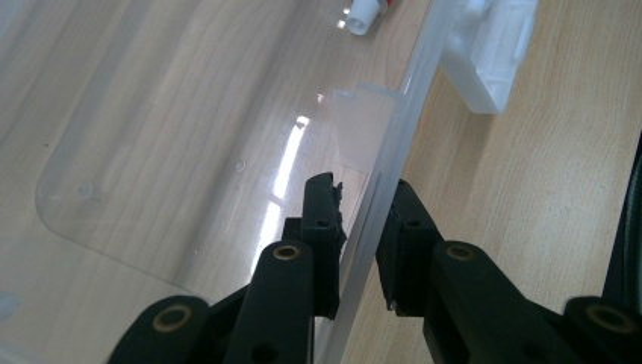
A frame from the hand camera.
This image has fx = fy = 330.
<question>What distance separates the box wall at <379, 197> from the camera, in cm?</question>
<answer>That's 8.4 cm.</answer>
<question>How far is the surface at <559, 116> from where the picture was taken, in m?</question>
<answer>Somewhere near 0.176 m.</answer>
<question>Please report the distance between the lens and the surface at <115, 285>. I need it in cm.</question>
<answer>Estimated at 17.6 cm.</answer>
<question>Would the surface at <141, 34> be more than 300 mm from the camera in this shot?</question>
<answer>no</answer>
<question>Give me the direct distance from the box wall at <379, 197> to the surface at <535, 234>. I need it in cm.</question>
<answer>They're about 12.8 cm apart.</answer>
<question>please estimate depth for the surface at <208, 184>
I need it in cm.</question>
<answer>18.3 cm or so.</answer>
